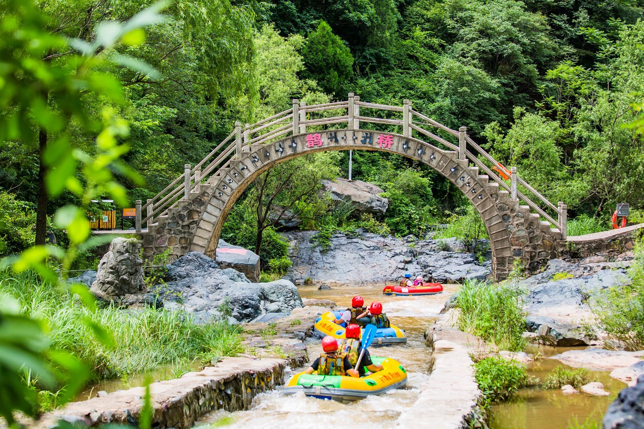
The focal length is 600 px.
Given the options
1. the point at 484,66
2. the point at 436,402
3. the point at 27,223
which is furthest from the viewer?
the point at 484,66

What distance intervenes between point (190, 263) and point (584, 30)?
87.1 ft

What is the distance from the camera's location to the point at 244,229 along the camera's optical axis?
21827 mm

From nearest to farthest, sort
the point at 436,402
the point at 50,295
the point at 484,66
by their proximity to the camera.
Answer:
the point at 436,402, the point at 50,295, the point at 484,66

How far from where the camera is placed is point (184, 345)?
26.6 ft

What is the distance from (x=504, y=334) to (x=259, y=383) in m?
3.76

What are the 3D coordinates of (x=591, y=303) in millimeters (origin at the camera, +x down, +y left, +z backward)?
(1555, -4716, -10471)

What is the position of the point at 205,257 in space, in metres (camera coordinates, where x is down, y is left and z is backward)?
(1.08, 2.96, -15.12)

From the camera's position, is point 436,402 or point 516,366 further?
point 516,366

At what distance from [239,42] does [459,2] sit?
2390 centimetres

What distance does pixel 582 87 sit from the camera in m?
26.6

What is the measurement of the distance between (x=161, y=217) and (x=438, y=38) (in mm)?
25000

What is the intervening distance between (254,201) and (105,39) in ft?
67.9

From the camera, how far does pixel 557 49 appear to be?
106 ft

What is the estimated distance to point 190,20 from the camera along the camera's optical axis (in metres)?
11.6

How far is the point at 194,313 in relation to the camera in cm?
1082

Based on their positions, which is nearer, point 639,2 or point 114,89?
point 114,89

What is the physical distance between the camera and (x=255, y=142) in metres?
16.5

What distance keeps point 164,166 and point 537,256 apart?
1139cm

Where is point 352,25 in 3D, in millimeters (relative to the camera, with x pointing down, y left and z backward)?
(-10537, -1713, -33282)

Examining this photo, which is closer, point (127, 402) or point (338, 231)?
point (127, 402)

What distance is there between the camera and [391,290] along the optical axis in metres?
18.1

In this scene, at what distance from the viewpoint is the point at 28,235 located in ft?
36.1
